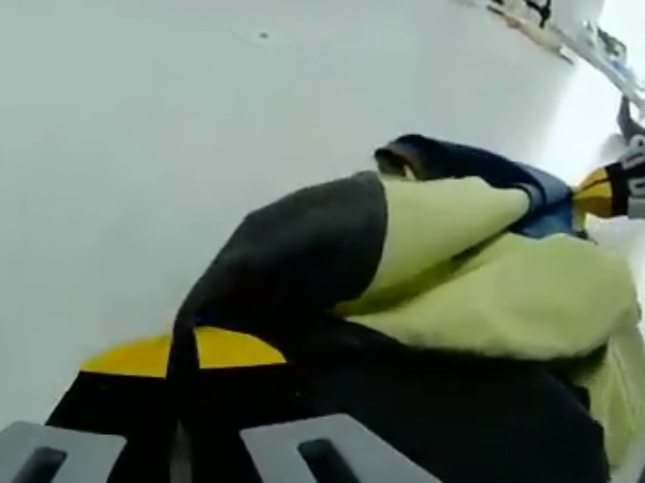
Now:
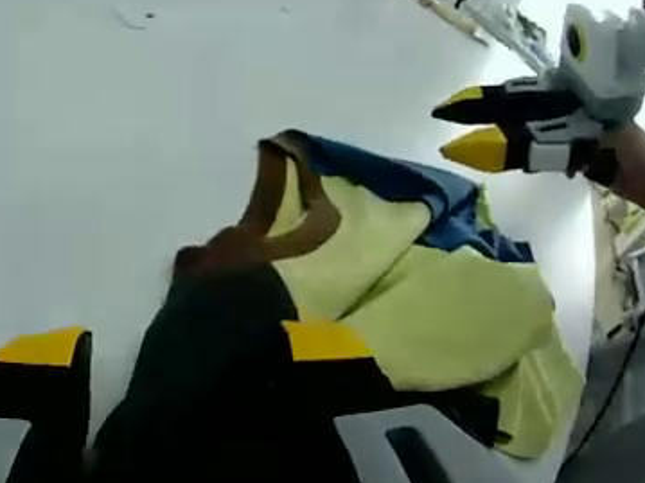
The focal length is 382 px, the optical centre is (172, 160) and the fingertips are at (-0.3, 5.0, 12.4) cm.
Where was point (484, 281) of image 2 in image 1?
[578, 260]
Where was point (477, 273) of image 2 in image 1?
[571, 254]
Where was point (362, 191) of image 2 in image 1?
[467, 180]
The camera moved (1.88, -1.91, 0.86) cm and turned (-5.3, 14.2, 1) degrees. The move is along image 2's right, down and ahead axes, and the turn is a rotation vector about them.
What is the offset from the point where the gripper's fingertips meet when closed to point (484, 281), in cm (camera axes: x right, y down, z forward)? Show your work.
Same point in image 1: (578, 260)
Lens distortion: too large to triangulate
Estimated depth ≈ 13.8 cm
Right of the camera ≈ 15.8 cm
Down from the camera ≈ 6.1 cm
Offset = (right, down, depth) - fingertips = (15.8, 6.1, 13.8) - (-0.3, 5.0, 12.4) = (16.1, 1.1, 1.4) cm
If I closed now, would that point be between the fingertips? no
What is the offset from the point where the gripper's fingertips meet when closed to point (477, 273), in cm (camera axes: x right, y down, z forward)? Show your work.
Same point in image 1: (571, 254)
Lens distortion: too large to triangulate
Estimated depth ≈ 14.3 cm
Right of the camera ≈ 15.7 cm
Down from the camera ≈ 5.8 cm
Offset = (right, down, depth) - fingertips = (15.7, 5.8, 14.3) - (-0.3, 5.0, 12.4) = (16.0, 0.8, 1.9) cm
If I closed now, would that point be between the fingertips? no
